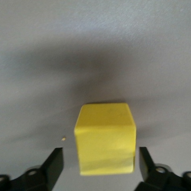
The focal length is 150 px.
What horizontal-and-vertical displacement aligns the gripper with the block at pixel (105, 138) in inches? Count left and down as positive.
[-0.2, -1.1]
What is the depth value of the block at pixel (105, 138) in inches?
5.1
